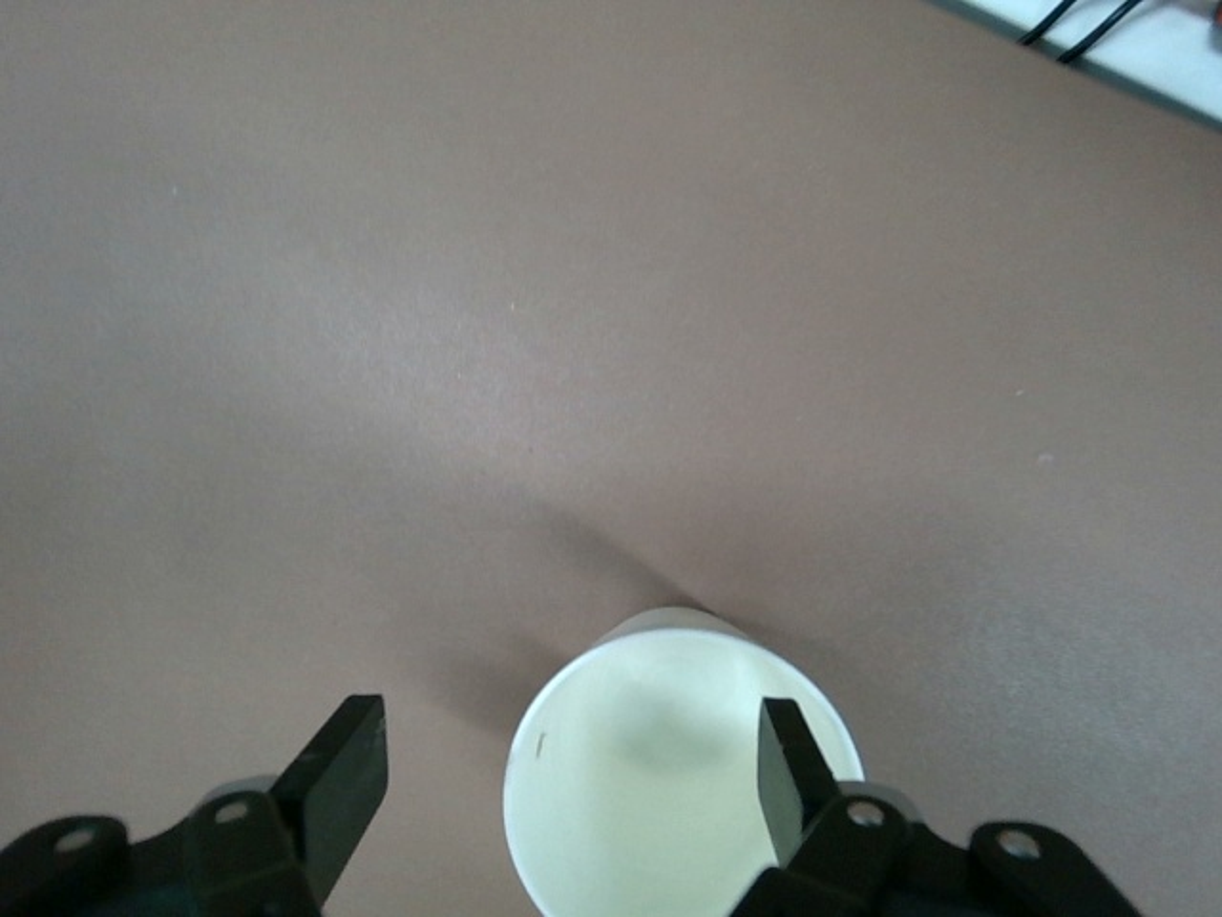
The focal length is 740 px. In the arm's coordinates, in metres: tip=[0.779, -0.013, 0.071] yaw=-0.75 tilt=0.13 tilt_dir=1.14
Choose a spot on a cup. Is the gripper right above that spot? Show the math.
Cup: at (587, 851)
Where the gripper would land: (594, 669)
Error right in the picture: about 0.002 m
Error up in the picture: about -0.031 m
Picture right, in the arm's axes = (cos(yaw), sin(yaw)) = (cos(-0.75), sin(-0.75)) = (0.732, -0.682)
Picture up, in the arm's axes = (-sin(yaw), cos(yaw)) = (0.682, 0.732)
Move = error right * picture right + error up * picture up = 0.002 * (0.732, -0.682) + (-0.031) * (0.682, 0.732) = (-0.020, -0.024) m
New position = tip + move = (0.779, -0.013) + (-0.020, -0.024) = (0.759, -0.037) m
Distance to move = sqrt((-0.020)^2 + (-0.024)^2) = 0.031 m
Lined up (within 0.02 m)? 0.031 >= 0.02, so no
